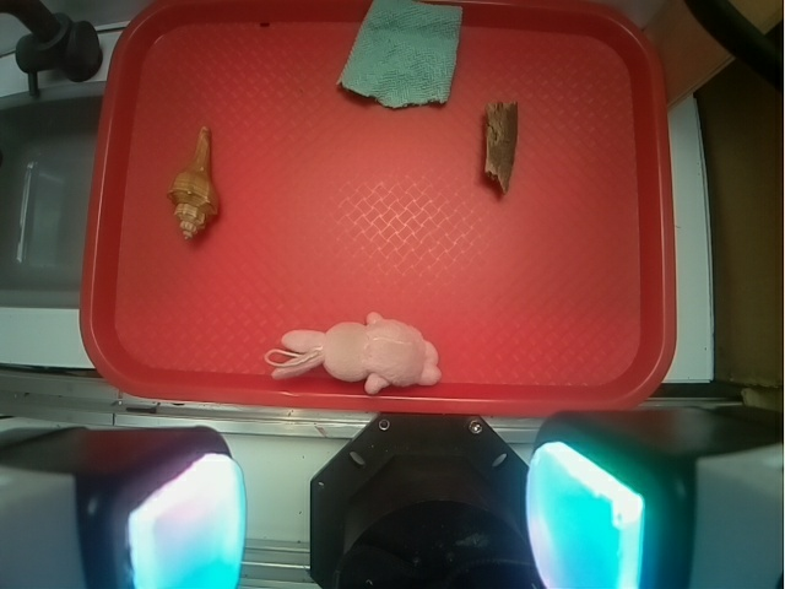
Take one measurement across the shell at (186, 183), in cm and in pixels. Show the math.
Physical size ≈ 2.7 cm
Edges: (170, 186), (211, 181)
Apparent size = √((211 − 170)² + (186 − 181)²) = 41 px
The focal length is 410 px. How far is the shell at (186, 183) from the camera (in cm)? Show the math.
Depth = focal length × physical size ÷ apparent size = 410 × 2.7 ÷ 41 = 27.0 cm
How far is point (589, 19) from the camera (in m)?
0.29
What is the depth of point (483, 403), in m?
0.27
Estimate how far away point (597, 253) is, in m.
0.29
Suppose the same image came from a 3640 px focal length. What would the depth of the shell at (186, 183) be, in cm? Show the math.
Depth = focal length × physical size ÷ apparent size = 3640 × 2.7 ÷ 41 = 239.7 cm
